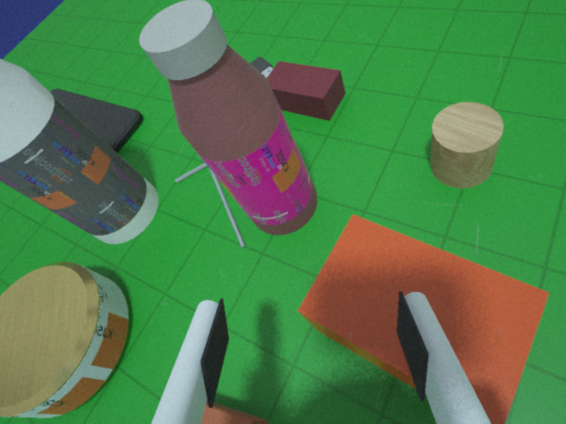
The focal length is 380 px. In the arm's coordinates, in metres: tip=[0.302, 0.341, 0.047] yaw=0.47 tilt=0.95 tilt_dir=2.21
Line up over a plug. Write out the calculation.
Plug: at (262, 66)
Spot straight below the gripper: (340, 346)
Error right in the image ≈ -0.045 m
Error up in the image ≈ 0.227 m
Image right, in the arm's axes = (cos(yaw), sin(yaw)) = (cos(0.47), sin(0.47)) = (0.892, 0.453)
Image up, in the arm's axes = (-sin(yaw), cos(yaw)) = (-0.453, 0.892)
Move = error right × image right + error up × image up = -0.045 × (0.892, 0.453) + 0.227 × (-0.453, 0.892) = (-0.143, 0.182) m
Goal = tip + move = (0.302, 0.341) + (-0.143, 0.182) = (0.159, 0.523) m
Distance to move = √((-0.143)² + 0.182²) = 0.231 m
Lined up already (within 0.02 m)? 0.231 ≥ 0.02, so no
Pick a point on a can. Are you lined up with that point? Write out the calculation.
Can: at (55, 340)
Spot straight below the gripper: (340, 346)
Error right in the image ≈ -0.150 m
Error up in the image ≈ 0.008 m
Image right, in the arm's axes = (cos(yaw), sin(yaw)) = (cos(0.47), sin(0.47)) = (0.892, 0.453)
Image up, in the arm's axes = (-sin(yaw), cos(yaw)) = (-0.453, 0.892)
Move = error right × image right + error up × image up = -0.150 × (0.892, 0.453) + 0.008 × (-0.453, 0.892) = (-0.137, -0.061) m
Goal = tip + move = (0.302, 0.341) + (-0.137, -0.061) = (0.165, 0.280) m
Distance to move = √((-0.137)² + (-0.061)²) = 0.150 m
Lined up (within 0.02 m)? 0.150 ≥ 0.02, so no
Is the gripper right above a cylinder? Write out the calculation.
Cylinder: at (465, 144)
Spot straight below the gripper: (340, 346)
Error right in the image ≈ 0.079 m
Error up in the image ≈ 0.088 m
Image right, in the arm's axes = (cos(yaw), sin(yaw)) = (cos(0.47), sin(0.47)) = (0.892, 0.453)
Image up, in the arm's axes = (-sin(yaw), cos(yaw)) = (-0.453, 0.892)
Move = error right × image right + error up × image up = 0.079 × (0.892, 0.453) + 0.088 × (-0.453, 0.892) = (0.031, 0.114) m
Goal = tip + move = (0.302, 0.341) + (0.031, 0.114) = (0.333, 0.455) m
Distance to move = √(0.031² + 0.114²) = 0.118 m
Lined up (within 0.02 m)? 0.118 ≥ 0.02, so no
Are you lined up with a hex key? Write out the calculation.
Hex key: at (222, 197)
Spot straight below the gripper: (340, 346)
Error right in the image ≈ -0.075 m
Error up in the image ≈ 0.104 m
Image right, in the arm's axes = (cos(yaw), sin(yaw)) = (cos(0.47), sin(0.47)) = (0.892, 0.453)
Image up, in the arm's axes = (-sin(yaw), cos(yaw)) = (-0.453, 0.892)
Move = error right × image right + error up × image up = -0.075 × (0.892, 0.453) + 0.104 × (-0.453, 0.892) = (-0.114, 0.059) m
Goal = tip + move = (0.302, 0.341) + (-0.114, 0.059) = (0.188, 0.400) m
Distance to move = √((-0.114)² + 0.059²) = 0.128 m
Lined up (within 0.02 m)? 0.128 ≥ 0.02, so no
